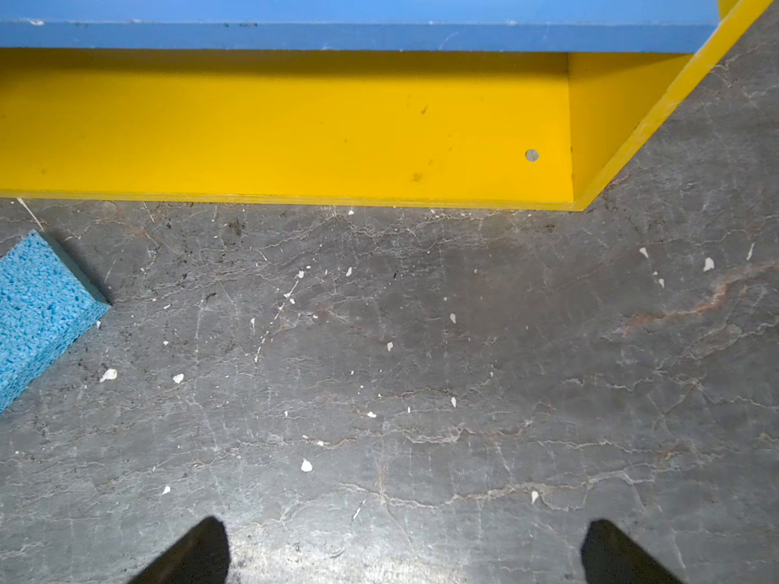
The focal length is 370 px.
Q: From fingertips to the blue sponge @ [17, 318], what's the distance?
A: 32.9 cm
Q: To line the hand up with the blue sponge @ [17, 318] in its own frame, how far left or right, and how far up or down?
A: 28.1 cm left, 2.4 cm down
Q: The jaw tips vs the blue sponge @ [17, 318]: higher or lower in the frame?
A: lower
